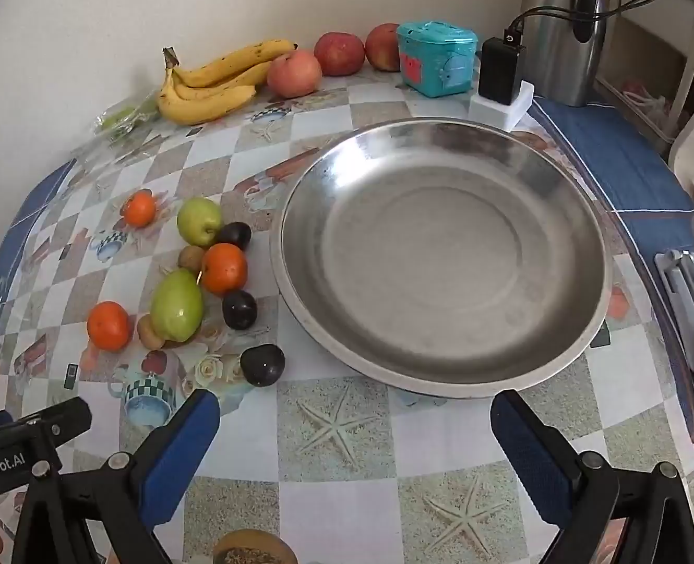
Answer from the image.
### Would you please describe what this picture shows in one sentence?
A gripper's dark jaws reach over a table with a patterned cloth, where an empty metal dish sits beside various pieces of fruit, with a teal container and a black charger behind it.

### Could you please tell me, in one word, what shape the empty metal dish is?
Round

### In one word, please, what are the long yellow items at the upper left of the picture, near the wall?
Bananas

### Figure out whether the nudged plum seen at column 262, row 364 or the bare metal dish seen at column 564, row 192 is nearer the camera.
Between the bare metal dish seen at column 564, row 192 and the nudged plum seen at column 262, row 364, the one more in the foreground is the nudged plum.

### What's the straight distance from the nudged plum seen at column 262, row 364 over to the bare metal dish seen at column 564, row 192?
The distance from the nudged plum seen at column 262, row 364 to the bare metal dish seen at column 564, row 192 is 9.8 in.

